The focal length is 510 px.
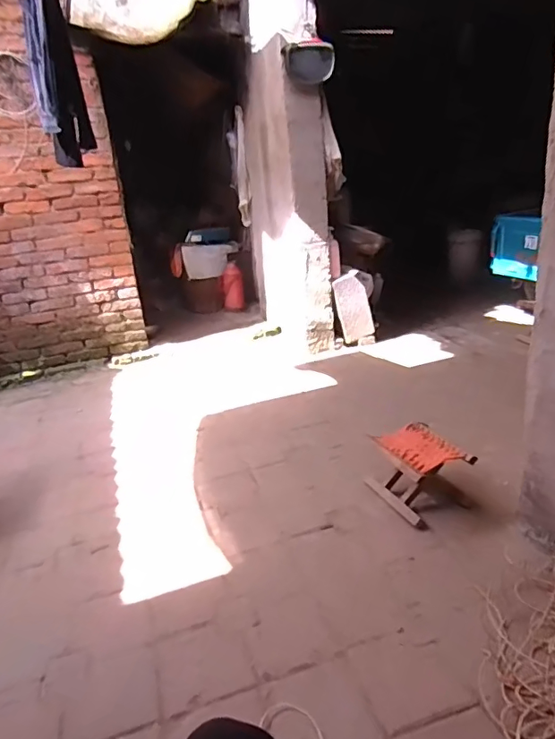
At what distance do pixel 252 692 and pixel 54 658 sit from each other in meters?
0.500

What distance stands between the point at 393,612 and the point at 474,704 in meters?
0.273

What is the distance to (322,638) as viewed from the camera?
121.6 centimetres

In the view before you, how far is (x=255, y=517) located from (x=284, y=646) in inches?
20.30

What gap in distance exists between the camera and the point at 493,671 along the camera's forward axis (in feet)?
3.588

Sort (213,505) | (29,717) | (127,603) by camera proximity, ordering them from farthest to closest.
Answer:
(213,505)
(127,603)
(29,717)

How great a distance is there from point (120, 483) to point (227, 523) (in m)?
0.535

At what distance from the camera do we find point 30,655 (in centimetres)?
122.5

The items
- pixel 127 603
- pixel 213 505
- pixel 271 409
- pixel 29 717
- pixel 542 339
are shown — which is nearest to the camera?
pixel 29 717

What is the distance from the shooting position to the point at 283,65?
8.208ft

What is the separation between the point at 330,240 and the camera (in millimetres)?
2884

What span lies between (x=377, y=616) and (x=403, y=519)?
397 mm

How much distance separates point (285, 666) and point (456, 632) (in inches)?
16.00

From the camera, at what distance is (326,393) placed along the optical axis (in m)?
2.631

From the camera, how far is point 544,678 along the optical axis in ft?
3.480

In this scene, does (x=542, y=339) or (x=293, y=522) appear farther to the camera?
(x=293, y=522)

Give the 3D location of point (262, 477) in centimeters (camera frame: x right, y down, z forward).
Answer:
(-5.5, 40.4, 190.0)

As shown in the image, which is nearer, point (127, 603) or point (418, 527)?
point (127, 603)

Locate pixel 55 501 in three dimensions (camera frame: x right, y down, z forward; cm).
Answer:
(-82.5, 49.2, 189.0)

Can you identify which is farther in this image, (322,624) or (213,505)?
(213,505)

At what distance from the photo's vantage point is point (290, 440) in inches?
84.62

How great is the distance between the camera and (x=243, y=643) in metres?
1.215

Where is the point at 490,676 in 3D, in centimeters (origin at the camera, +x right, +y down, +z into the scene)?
(45.5, 65.8, 108.6)
